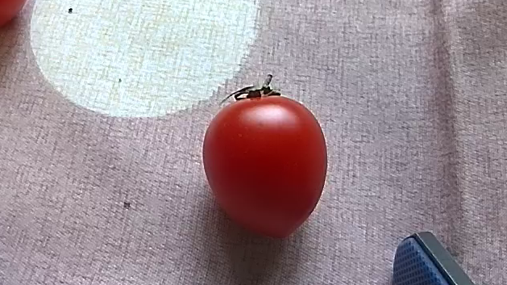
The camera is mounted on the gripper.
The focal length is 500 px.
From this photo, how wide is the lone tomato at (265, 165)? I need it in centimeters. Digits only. 2.9
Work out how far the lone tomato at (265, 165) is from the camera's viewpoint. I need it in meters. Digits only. 0.099
